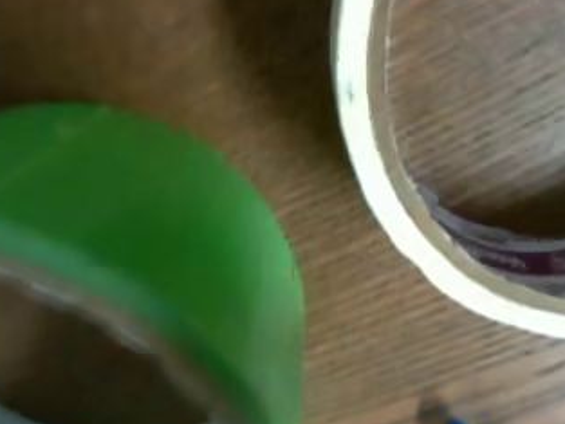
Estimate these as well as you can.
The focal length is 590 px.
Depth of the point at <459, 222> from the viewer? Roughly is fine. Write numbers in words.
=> Four inches.
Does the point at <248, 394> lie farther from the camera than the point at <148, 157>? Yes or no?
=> No.
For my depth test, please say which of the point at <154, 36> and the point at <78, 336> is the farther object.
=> The point at <78, 336>.
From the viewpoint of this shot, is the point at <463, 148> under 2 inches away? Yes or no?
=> No.
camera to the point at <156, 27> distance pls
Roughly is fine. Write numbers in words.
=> Four inches.
